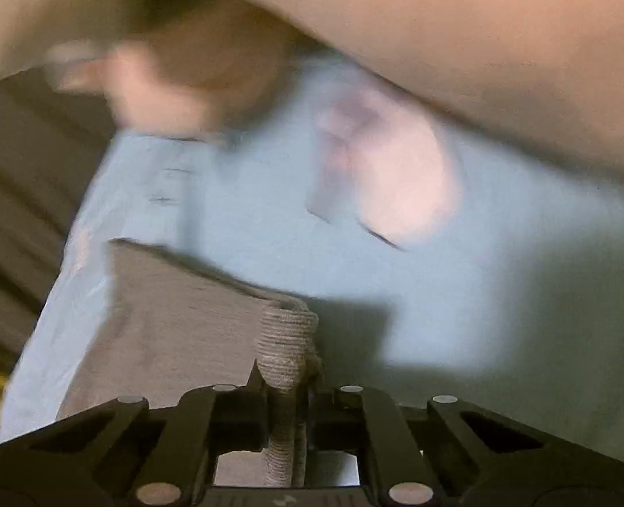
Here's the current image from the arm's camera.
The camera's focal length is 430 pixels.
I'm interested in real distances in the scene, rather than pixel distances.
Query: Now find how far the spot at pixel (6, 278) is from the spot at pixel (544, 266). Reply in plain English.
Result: It comes to 1282 millimetres.
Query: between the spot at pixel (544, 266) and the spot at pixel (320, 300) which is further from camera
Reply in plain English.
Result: the spot at pixel (320, 300)
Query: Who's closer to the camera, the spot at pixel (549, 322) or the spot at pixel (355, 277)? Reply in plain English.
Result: The spot at pixel (549, 322), by the look of it.
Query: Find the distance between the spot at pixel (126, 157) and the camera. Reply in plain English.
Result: Close to 485 millimetres.
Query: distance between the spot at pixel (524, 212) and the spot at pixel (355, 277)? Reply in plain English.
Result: I get 84 millimetres.
